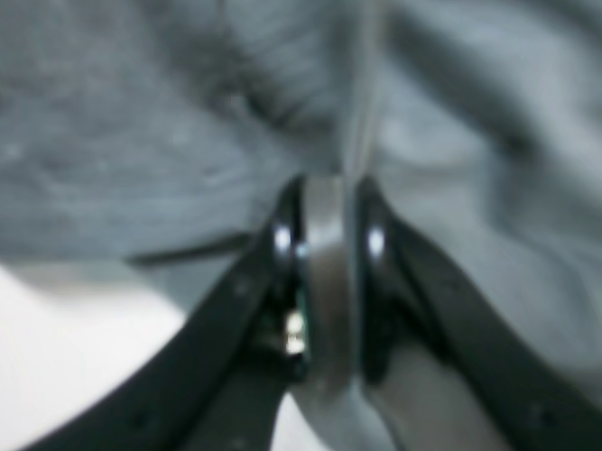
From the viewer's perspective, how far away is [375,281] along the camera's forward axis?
89mm

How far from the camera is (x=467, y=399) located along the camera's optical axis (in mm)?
62

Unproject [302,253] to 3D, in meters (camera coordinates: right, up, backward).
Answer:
(0.001, -0.005, -0.092)

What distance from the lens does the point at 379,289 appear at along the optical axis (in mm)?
88

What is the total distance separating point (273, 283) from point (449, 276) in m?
0.03

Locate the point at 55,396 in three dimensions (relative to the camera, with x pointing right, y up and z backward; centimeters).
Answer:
(-7.8, -5.5, -16.5)

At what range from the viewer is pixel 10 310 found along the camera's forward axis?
157mm

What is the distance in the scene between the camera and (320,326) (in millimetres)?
93

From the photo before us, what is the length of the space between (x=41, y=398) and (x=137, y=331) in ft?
0.13

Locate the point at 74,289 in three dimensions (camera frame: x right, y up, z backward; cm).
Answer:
(-6.8, -2.0, -15.6)

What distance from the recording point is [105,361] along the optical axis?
0.534ft

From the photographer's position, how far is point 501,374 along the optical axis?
6.1cm

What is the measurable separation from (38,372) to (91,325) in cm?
2.4

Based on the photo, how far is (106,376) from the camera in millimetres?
164

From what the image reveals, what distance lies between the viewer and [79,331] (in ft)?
0.53
